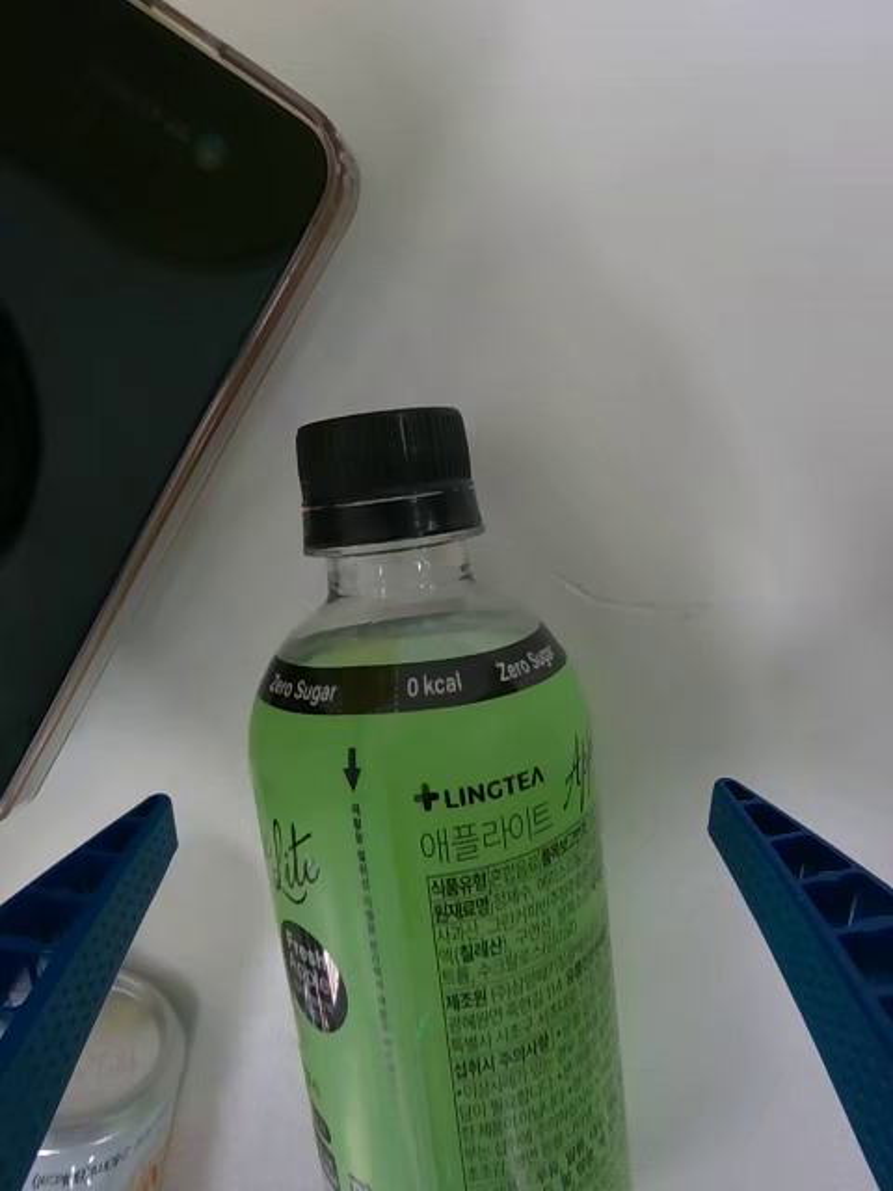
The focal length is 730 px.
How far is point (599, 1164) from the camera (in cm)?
13.0
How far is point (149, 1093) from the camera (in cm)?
17.5
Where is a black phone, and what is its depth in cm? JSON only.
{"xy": [110, 319], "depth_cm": 13.0}
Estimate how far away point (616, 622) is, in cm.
15.9
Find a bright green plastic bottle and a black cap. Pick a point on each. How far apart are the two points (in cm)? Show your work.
Bright green plastic bottle: at (438, 892), depth ~ 11.0 cm
Black cap: at (384, 479), depth ~ 11.7 cm
Gap across the image ~ 6.4 cm
Depth gap = 11.7 - 11.0 = 0.7 cm
Straight-line distance = sqrt(gap across the image**2 + depth gap**2) = sqrt(6.4**2 + 0.7**2) = 6.4 cm
